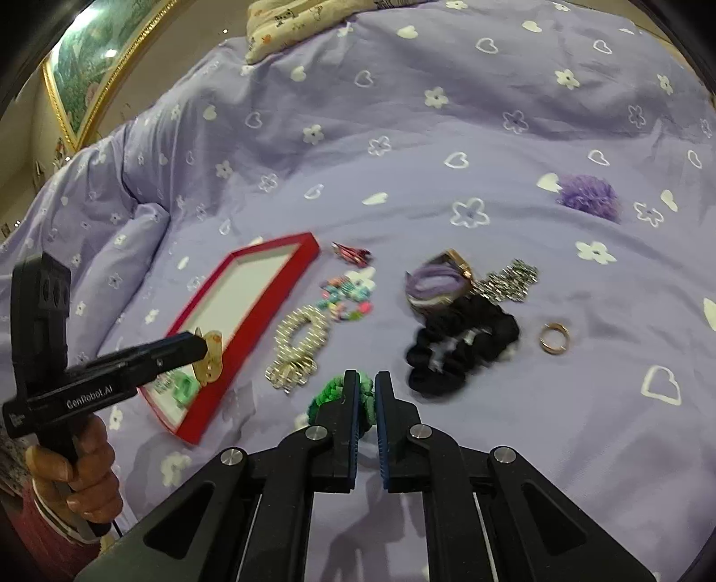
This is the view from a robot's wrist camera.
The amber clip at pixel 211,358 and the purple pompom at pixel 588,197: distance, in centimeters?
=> 38.8
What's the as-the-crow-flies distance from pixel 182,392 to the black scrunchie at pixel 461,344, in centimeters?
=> 29.8
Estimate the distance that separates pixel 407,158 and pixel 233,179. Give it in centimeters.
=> 39.7
